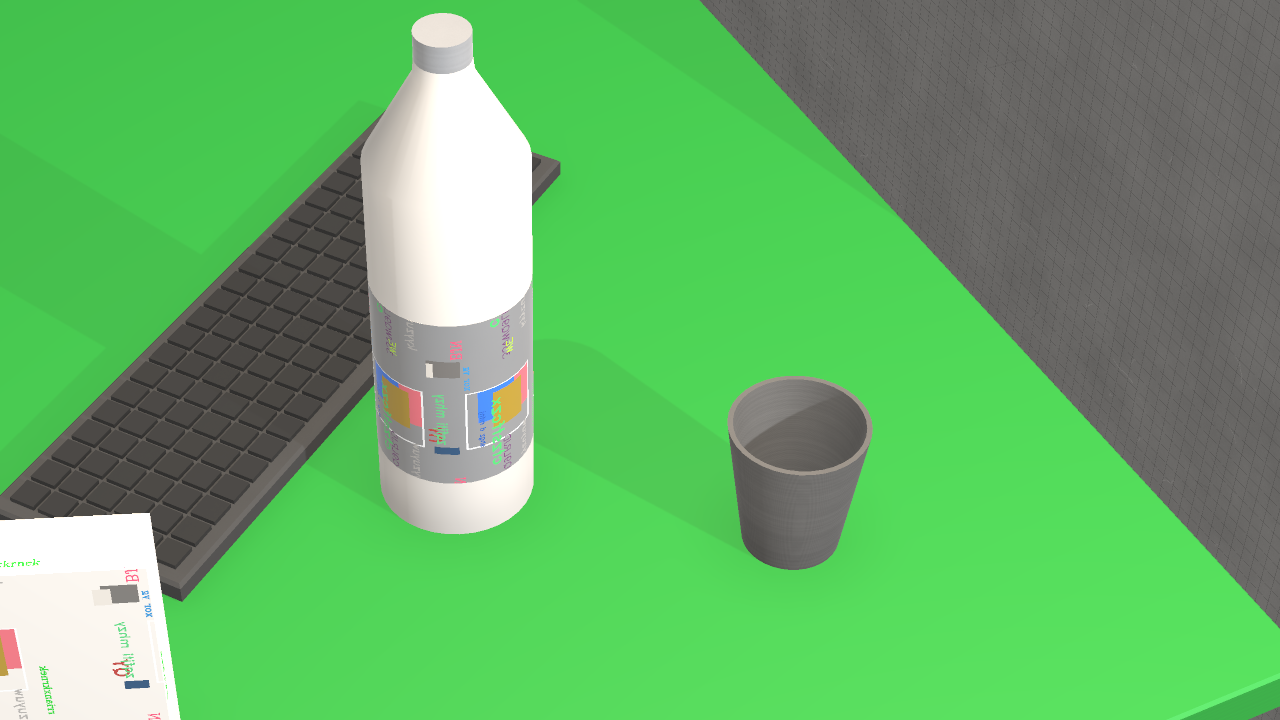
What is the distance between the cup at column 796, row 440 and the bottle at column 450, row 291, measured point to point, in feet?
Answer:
0.8
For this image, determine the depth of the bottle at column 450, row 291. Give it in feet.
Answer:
4.3
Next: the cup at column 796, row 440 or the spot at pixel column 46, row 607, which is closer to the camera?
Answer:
spot at pixel column 46, row 607
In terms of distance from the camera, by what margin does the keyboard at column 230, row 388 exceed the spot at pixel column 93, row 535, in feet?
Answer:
1.0
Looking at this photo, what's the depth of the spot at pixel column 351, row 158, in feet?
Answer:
5.5
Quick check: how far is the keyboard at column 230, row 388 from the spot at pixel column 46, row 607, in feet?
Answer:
1.1
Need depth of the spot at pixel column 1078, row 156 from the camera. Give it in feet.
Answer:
5.4
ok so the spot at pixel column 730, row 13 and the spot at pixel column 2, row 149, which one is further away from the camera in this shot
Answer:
spot at pixel column 730, row 13
